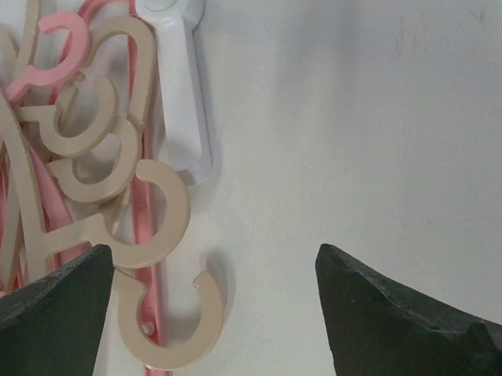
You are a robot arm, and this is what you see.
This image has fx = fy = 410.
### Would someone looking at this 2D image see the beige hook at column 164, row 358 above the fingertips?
No.

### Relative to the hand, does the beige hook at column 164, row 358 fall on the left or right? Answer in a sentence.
Aligning the TCP with the beige hook at column 164, row 358 requires a shift to the left.

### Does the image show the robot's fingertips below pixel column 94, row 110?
Yes.

